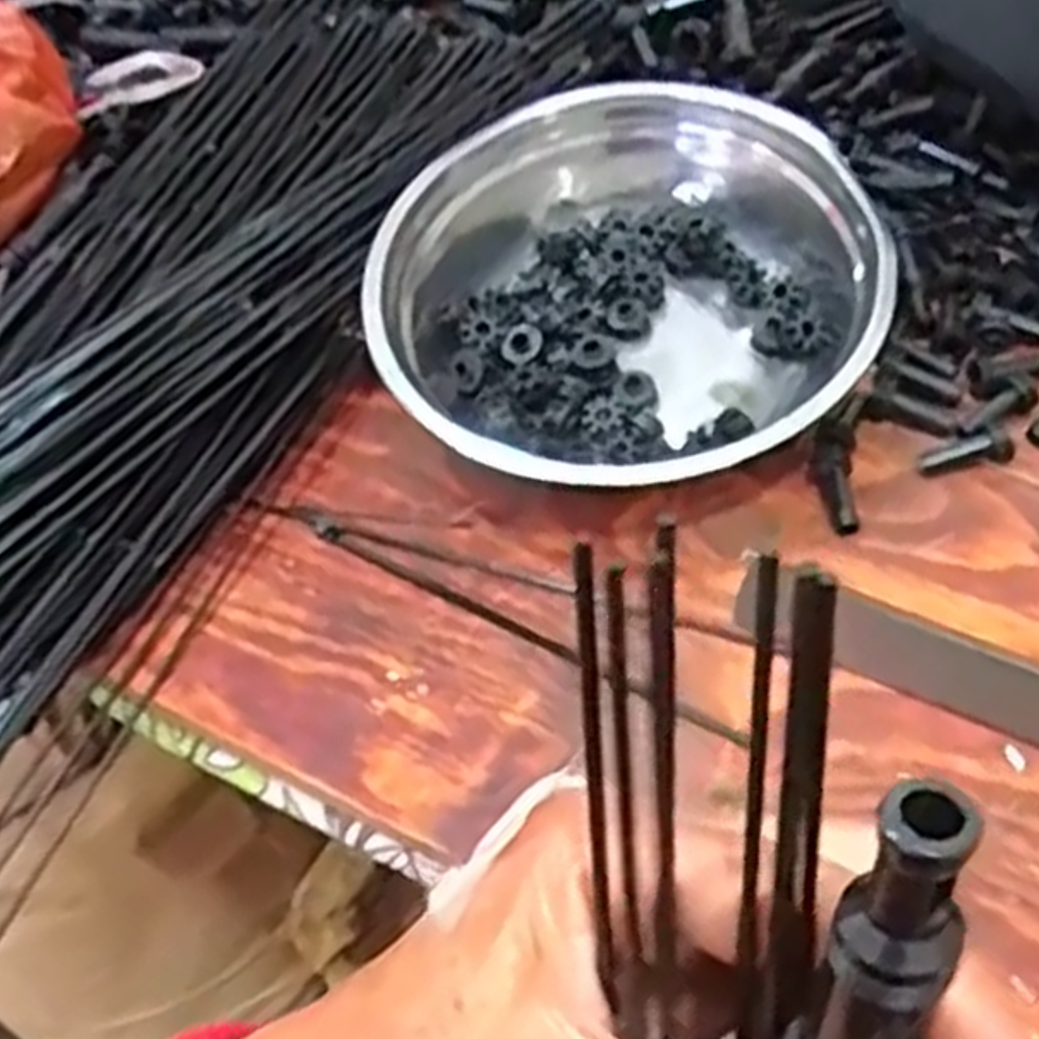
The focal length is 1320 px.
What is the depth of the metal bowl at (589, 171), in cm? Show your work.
Opposite edges: (362, 285), (897, 285)
Real size ~ 24.5 cm
Size in the image = 897 - 362 = 535 px
Depth = focal length * real size / size in the image = 1320 * 24.5 / 535 = 60.4 cm
